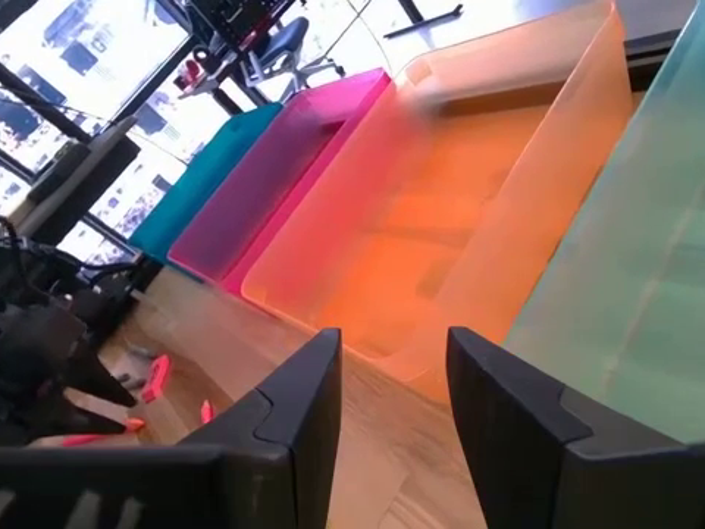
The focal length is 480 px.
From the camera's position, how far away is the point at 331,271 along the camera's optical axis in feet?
1.322

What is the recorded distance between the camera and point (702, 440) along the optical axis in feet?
0.612

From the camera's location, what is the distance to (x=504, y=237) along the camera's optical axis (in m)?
0.243

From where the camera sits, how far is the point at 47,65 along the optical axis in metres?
3.159

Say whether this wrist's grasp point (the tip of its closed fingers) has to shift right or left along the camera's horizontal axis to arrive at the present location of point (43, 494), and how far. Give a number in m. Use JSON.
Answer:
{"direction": "left", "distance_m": 0.034}

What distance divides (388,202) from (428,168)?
45 mm

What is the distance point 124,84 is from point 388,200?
3.582 metres

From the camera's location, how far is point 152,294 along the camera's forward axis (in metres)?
0.688

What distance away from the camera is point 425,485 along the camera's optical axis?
0.241 m

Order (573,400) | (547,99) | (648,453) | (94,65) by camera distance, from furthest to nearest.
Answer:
1. (94,65)
2. (547,99)
3. (573,400)
4. (648,453)

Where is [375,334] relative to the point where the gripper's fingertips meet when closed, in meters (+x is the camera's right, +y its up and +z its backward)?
(0.005, -0.030, -0.223)

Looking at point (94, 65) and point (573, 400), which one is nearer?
point (573, 400)

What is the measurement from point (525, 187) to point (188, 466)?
0.242 m

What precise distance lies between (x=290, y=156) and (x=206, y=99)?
10.458 ft

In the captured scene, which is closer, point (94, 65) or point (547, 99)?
point (547, 99)

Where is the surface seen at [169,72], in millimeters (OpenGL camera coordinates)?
(-1310, 1372, -3385)

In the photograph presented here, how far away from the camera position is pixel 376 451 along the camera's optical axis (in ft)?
0.892

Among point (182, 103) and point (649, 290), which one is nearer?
point (649, 290)

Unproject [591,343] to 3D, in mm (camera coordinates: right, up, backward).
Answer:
(117, -39, -231)

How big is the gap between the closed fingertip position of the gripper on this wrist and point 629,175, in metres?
0.164

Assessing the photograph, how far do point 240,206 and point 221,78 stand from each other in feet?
7.090

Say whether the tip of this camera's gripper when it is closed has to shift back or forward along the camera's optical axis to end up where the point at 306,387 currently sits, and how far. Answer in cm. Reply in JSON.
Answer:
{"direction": "back", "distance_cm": 3.5}

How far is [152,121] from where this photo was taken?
3514mm

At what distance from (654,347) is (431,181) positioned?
230 millimetres

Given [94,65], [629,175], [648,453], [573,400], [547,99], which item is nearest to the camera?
[648,453]

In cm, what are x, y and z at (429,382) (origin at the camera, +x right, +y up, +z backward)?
(3.9, -5.9, -23.8)

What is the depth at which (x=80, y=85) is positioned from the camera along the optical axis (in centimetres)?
326.0
